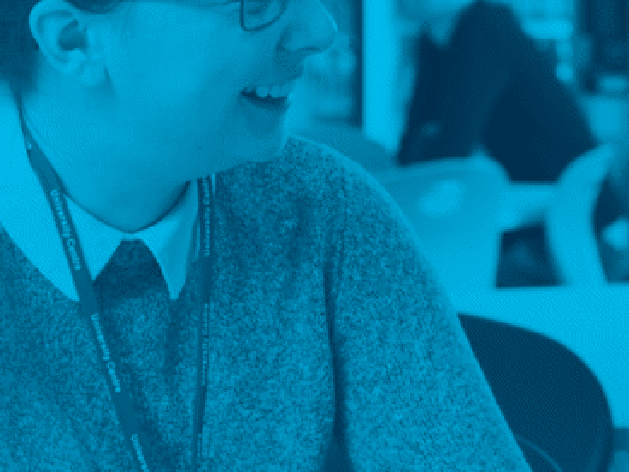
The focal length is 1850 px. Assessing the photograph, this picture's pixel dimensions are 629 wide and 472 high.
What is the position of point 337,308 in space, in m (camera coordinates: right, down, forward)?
(0.02, 0.06, 1.47)

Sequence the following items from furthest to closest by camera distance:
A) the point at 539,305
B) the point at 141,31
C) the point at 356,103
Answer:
the point at 356,103, the point at 539,305, the point at 141,31

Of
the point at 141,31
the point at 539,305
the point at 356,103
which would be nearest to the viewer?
the point at 141,31

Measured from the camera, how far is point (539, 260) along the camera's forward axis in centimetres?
496

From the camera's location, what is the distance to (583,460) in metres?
1.79

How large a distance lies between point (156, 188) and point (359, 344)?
199mm

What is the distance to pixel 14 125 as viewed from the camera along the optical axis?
4.63 feet

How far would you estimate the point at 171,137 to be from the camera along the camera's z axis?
135 centimetres

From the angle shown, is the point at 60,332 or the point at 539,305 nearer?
the point at 60,332

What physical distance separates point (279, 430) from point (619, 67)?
659 centimetres

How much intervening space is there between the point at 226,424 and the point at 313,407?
7 centimetres

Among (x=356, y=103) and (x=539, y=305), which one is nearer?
(x=539, y=305)

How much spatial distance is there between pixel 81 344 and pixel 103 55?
0.22 meters

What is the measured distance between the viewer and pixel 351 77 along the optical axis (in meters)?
8.52

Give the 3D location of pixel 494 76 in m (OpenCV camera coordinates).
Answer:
(0.52, -0.47, 5.42)

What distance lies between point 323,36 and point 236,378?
0.27m

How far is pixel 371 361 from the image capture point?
1.46 m

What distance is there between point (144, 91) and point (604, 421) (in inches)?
26.4

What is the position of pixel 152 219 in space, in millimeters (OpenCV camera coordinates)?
(-119, -12, 1436)

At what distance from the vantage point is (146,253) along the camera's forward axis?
1.42 meters

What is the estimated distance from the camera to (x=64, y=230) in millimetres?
1392

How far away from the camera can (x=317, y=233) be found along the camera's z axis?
1.48 meters

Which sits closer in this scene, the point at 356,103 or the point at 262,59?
the point at 262,59
